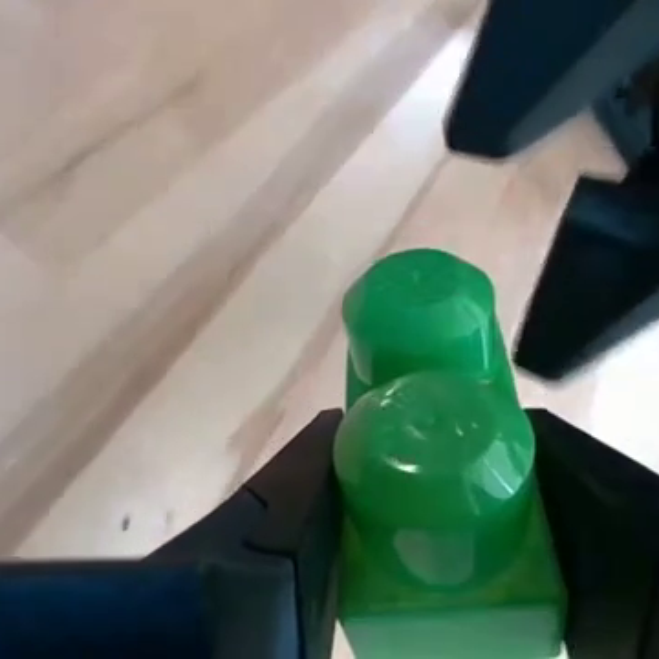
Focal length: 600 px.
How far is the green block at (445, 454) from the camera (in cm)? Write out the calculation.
Real size ≈ 2.7 cm
Edges: (333, 460), (533, 451)
Size in the image = sqrt((533 - 333)^2 + (460 - 451)^2) = 200 px
Distance from the camera = focal length * real size / size in the image = 600 * 2.7 / 200 = 8.1 cm
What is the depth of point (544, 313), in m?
0.142
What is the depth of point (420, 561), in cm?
7.8
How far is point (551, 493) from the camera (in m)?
0.086
